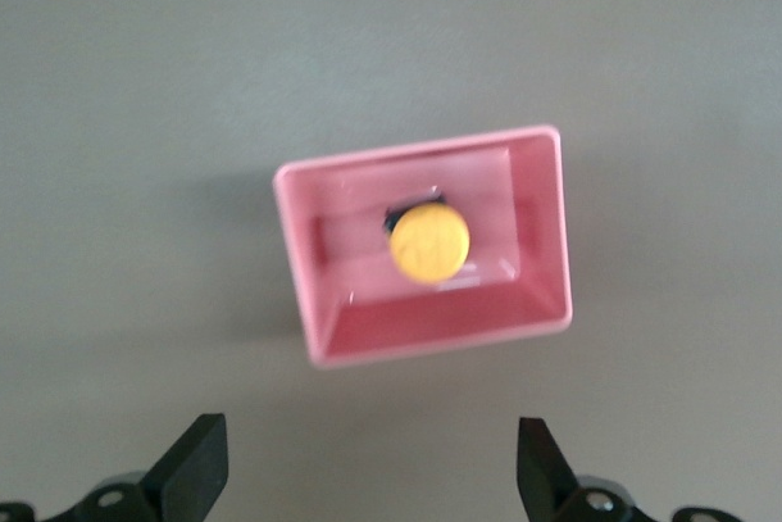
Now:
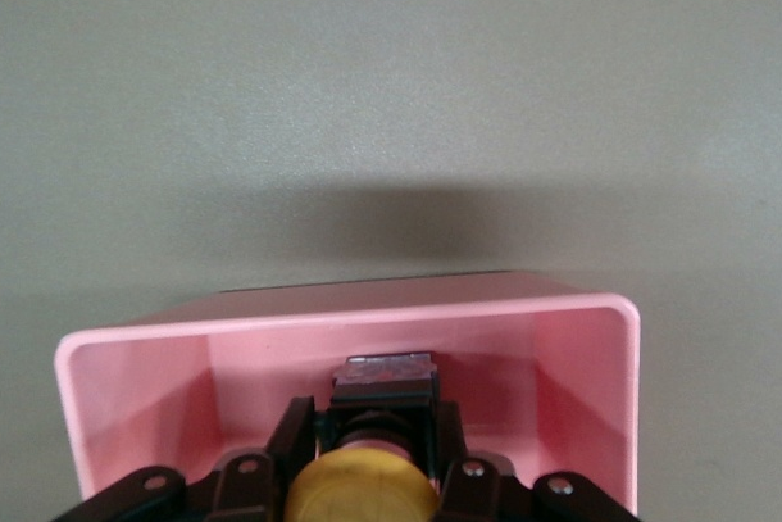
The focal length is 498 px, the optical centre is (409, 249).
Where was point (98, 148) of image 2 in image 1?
[238, 85]
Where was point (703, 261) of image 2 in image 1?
[606, 130]
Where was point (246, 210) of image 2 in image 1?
[331, 118]
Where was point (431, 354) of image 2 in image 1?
[448, 198]
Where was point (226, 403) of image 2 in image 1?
[326, 238]
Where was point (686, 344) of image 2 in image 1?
[600, 182]
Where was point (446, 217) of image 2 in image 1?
[451, 113]
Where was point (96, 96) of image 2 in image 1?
[235, 53]
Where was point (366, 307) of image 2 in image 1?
[420, 148]
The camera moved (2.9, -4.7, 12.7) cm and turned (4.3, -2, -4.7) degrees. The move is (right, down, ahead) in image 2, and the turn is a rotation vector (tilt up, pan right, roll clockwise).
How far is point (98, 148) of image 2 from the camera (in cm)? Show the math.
In image 1: (238, 85)
Lens distortion: small
Corrected for the turn = (238, 85) rotated by (-4.3, 2, 4.7) degrees = (273, 115)
Disparity in x = 273 − 98 = 175 px
Pixels from centre = 273 − 409 = -136 px
Depth = (focal length × move right − pixels from centre × move ahead) ÷ disparity = (498 × 2.9 − (-136) × 12.7) ÷ 175 = (1444.2 − (-1727.2)) ÷ 175 = 3171.4 ÷ 175 = 18.1 cm
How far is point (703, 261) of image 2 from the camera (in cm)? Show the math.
In image 1: (606, 130)
Lens distortion: small
Corrected for the turn = (606, 130) rotated by (-4.3, 2, 4.7) degrees = (631, 185)
Disparity in y = 185 − 261 = -76 px
Pixels from centre = 185 − 249 = -64 px
Depth = (focal length × move down − pixels from centre × move ahead) ÷ disparity = (498 × (-4.7) − (-64) × 12.7) ÷ (-76) = (-2340.6 − (-812.8)) ÷ (-76) = -1527.8 ÷ (-76) = 20.1 cm
